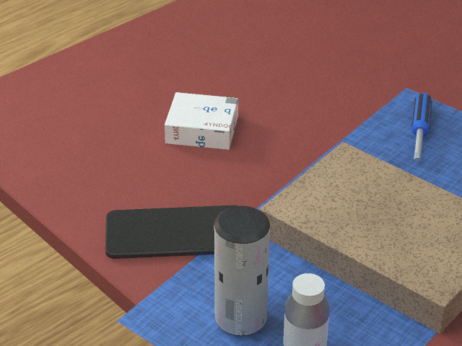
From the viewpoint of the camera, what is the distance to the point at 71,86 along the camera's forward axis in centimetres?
148.7

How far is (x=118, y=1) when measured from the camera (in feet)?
10.943

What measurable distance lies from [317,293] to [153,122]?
1.460 feet

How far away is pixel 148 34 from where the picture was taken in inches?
62.51

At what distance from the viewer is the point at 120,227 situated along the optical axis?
1256 mm

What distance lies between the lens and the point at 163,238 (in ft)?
4.073

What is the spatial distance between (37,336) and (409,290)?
1.304 metres

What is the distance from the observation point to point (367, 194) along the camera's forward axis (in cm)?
125.3

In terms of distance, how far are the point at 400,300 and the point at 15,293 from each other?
1.387 m

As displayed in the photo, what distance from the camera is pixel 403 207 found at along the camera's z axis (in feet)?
4.055

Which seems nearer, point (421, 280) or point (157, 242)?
point (421, 280)

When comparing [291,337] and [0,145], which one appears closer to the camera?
[291,337]

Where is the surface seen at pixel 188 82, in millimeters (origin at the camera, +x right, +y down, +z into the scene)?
(-56, -120, 1494)

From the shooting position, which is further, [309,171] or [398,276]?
[309,171]

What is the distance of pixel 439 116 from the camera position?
56.53 inches

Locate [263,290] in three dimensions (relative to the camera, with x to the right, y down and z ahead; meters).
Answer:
(0.032, 0.115, 1.111)

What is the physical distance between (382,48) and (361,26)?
63 mm

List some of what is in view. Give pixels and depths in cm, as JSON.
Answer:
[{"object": "box", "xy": [376, 232], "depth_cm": 120.5}, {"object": "bottle", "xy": [307, 313], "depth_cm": 106.3}]
